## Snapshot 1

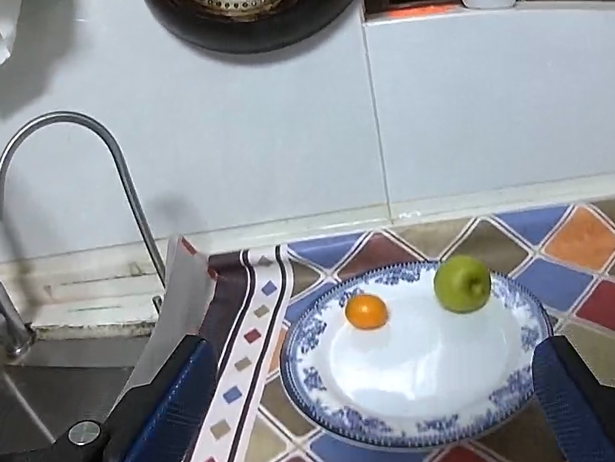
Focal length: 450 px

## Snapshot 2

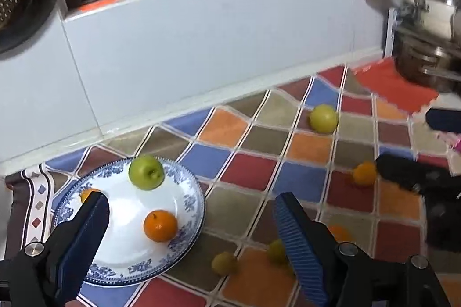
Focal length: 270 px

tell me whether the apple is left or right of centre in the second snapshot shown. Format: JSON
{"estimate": "left"}
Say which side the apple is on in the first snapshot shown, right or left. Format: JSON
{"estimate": "right"}
